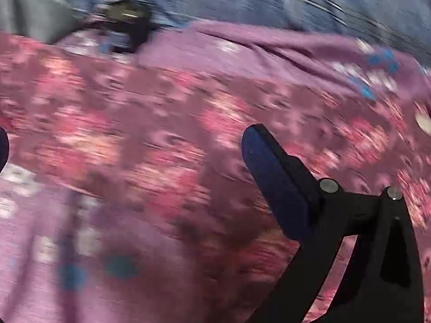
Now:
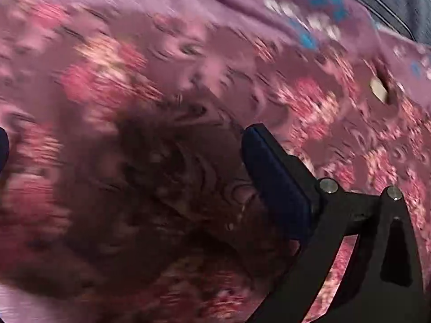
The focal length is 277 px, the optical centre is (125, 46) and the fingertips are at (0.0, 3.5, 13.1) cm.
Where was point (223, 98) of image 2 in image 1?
[301, 132]
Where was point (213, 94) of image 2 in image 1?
[294, 130]
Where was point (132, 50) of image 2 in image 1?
[242, 101]
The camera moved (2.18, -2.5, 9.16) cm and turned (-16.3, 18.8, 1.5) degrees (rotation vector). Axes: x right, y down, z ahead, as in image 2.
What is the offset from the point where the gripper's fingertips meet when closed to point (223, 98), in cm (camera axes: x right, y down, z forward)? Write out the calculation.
In image 1: (301, 132)
Lens distortion: too large to triangulate
Estimated depth ≈ 15.9 cm
Right of the camera ≈ 6.0 cm
Down from the camera ≈ 3.1 cm
Offset = (right, down, depth) - fingertips = (6.0, 3.1, 15.9) - (0.0, 3.5, 13.1) = (6.0, -0.4, 2.8) cm
Between the fingers? no
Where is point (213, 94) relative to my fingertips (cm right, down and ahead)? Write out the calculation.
In image 1: (294, 130)
Lens distortion: too large to triangulate
Estimated depth ≈ 15.9 cm
Right of the camera ≈ 5.3 cm
Down from the camera ≈ 2.9 cm
Offset = (right, down, depth) - fingertips = (5.3, 2.9, 15.9) - (0.0, 3.5, 13.1) = (5.3, -0.6, 2.8) cm
Between the fingers? no
